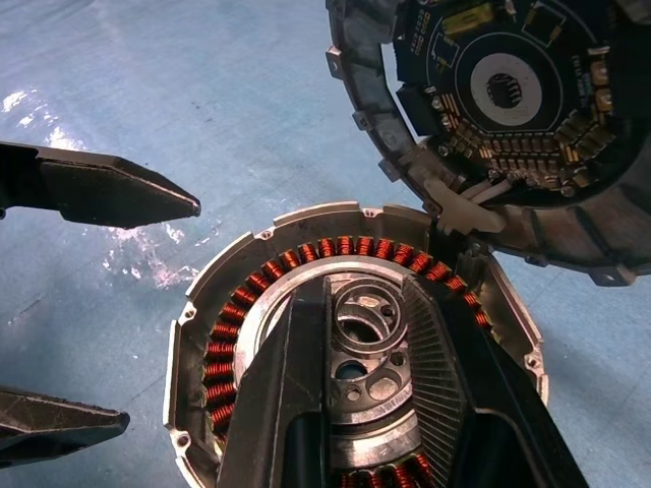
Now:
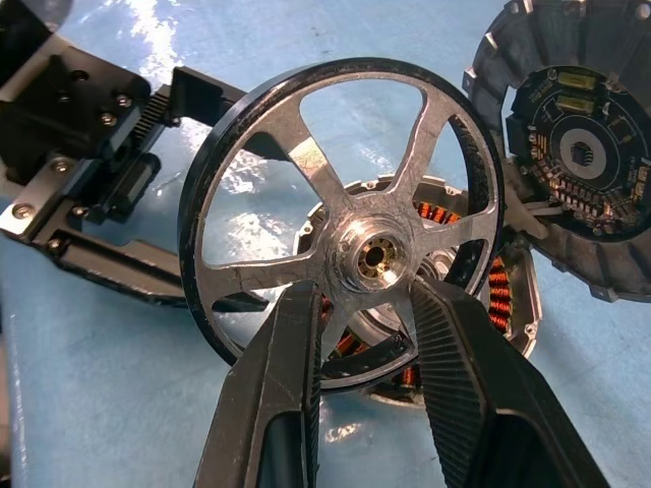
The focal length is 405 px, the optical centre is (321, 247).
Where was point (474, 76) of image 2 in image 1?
[338, 53]
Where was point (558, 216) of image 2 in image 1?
[508, 192]
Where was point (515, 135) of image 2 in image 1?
[415, 110]
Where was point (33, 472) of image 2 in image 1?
out of view
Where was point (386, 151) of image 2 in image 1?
[293, 199]
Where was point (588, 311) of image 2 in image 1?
[594, 313]
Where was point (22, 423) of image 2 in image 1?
out of view
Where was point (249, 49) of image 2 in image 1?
[124, 138]
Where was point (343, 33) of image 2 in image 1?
[224, 98]
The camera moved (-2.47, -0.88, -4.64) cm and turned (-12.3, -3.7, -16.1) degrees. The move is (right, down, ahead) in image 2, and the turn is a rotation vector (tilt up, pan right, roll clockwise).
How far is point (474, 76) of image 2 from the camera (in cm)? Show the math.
Match in image 1: (338, 53)
Lens distortion: small
Without the rotation = (338, 53) rotated by (12.3, 3.7, 16.1) degrees = (443, -51)
Parallax in y = -51 - 76 = -127 px
Pixels from centre = -51 - 247 = -298 px
Depth = (focal length · move down - pixels from centre · move ahead) / parallax = (405 · (-0.88) - (-298) · (-4.64)) / (-127) = (-356.4 - 1382.72) / (-127) = -1739.12 / (-127) = 13.7 cm
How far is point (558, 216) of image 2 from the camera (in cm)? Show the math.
Match in image 1: (508, 192)
Lens distortion: small
Without the rotation = (508, 192) rotated by (12.3, 3.7, 16.1) degrees = (570, 161)
Parallax in y = 161 - 216 = -55 px
Pixels from centre = 161 - 247 = -86 px
Depth = (focal length · move down - pixels from centre · move ahead) / parallax = (405 · (-0.88) - (-86) · (-4.64)) / (-55) = (-356.4 - 399.04) / (-55) = -755.44 / (-55) = 13.7 cm
